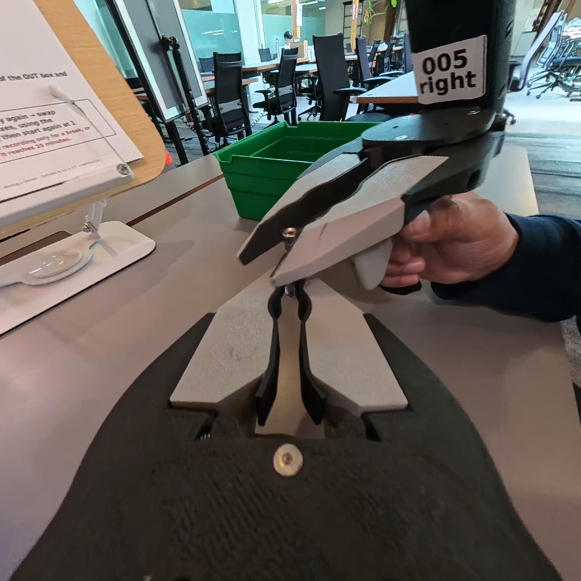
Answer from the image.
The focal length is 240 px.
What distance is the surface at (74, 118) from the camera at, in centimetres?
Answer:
Close to 25.5 centimetres.
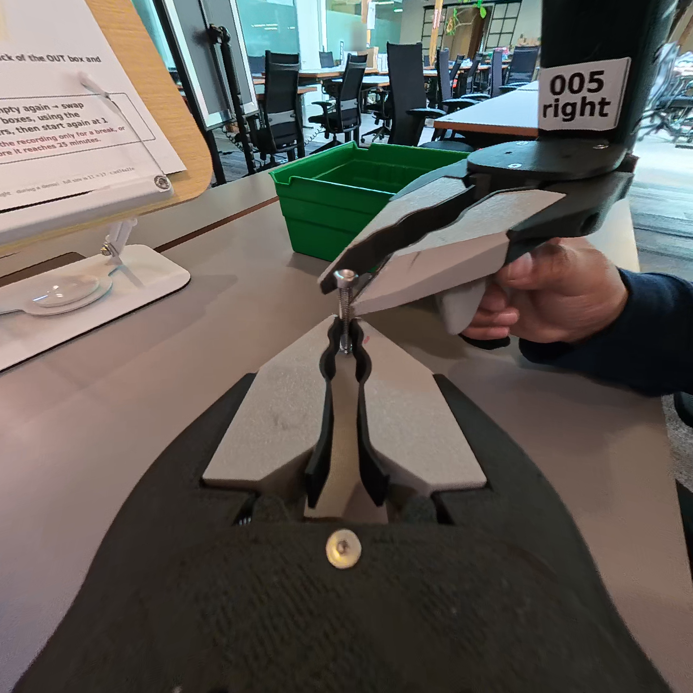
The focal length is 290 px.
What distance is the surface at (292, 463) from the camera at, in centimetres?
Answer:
Close to 6.8 centimetres.
